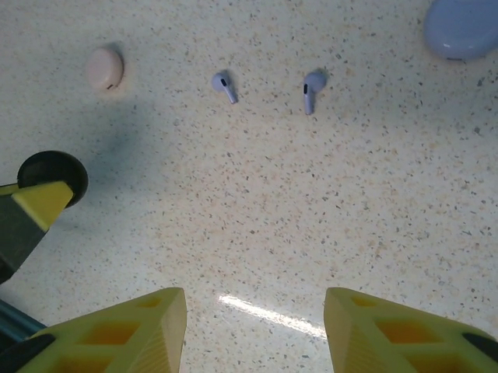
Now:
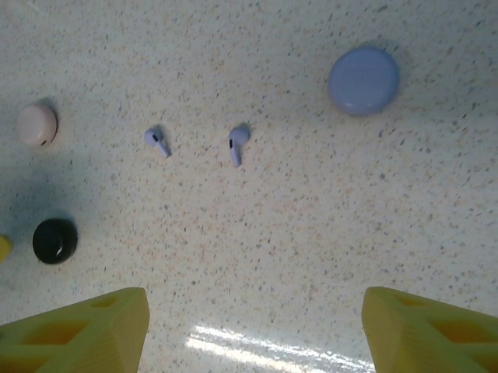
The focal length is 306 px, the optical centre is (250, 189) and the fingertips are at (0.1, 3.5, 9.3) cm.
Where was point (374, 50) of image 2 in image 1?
out of view
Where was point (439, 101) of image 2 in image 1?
out of view
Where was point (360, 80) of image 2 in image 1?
[466, 17]
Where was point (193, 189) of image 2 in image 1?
[259, 137]
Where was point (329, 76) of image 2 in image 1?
[426, 15]
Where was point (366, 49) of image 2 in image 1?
out of view
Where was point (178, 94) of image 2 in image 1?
[249, 37]
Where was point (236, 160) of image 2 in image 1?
[309, 108]
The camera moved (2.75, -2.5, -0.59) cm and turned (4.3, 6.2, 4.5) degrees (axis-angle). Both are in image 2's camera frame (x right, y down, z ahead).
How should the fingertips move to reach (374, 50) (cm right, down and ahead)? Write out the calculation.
Same point in image 1: out of view, so can't triangulate
Depth by eye ≈ 21.1 cm
Right of the camera ≈ 8.7 cm
Down from the camera ≈ -9.7 cm
From the fingertips = (right, down, depth) - fingertips = (8.7, -9.7, 21.1) - (0.1, 3.5, 9.3) = (8.6, -13.2, 11.8) cm
If I closed now, would that point be between the fingertips? no
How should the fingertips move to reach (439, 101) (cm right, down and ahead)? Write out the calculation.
Same point in image 1: out of view, so can't triangulate
Depth by eye ≈ 21.3 cm
Right of the camera ≈ 13.4 cm
Down from the camera ≈ -6.2 cm
From the fingertips = (right, down, depth) - fingertips = (13.4, -6.2, 21.3) - (0.1, 3.5, 9.3) = (13.3, -9.7, 12.0) cm
If I closed now, would that point be between the fingertips? no
